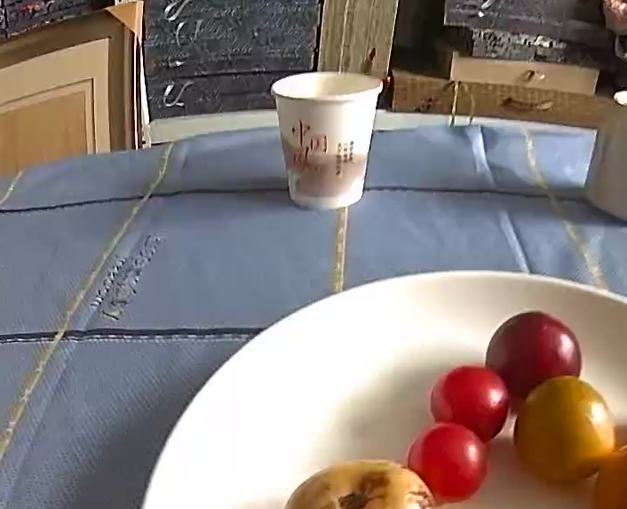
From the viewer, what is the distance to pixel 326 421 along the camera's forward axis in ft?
0.666

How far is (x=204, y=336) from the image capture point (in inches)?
10.74

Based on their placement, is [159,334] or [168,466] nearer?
[168,466]

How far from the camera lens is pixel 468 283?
24.2cm

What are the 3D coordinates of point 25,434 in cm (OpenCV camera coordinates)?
(-14.1, 7.3, 22.4)

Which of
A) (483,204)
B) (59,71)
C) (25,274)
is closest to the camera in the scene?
(25,274)

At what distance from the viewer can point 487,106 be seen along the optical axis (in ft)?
3.844

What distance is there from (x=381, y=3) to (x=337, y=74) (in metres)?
0.869

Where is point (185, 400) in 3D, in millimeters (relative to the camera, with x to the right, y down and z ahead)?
(-59, 62, 236)

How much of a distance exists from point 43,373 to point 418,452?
200 mm

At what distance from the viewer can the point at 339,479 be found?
146 mm

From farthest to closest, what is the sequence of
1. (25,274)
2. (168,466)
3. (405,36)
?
(405,36), (25,274), (168,466)

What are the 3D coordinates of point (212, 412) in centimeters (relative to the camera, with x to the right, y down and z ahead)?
(-3.6, 5.3, 18.2)

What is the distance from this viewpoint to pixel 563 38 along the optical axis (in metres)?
1.094

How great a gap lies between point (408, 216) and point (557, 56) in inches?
38.72

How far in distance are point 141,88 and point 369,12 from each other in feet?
1.697

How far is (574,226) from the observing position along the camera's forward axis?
356 millimetres

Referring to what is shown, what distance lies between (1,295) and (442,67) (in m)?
1.094

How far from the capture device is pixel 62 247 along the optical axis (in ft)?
1.205

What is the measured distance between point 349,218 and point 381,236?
0.032 meters

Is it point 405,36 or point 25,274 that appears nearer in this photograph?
point 25,274

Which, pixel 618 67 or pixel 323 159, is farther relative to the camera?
pixel 618 67

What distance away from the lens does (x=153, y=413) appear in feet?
0.756
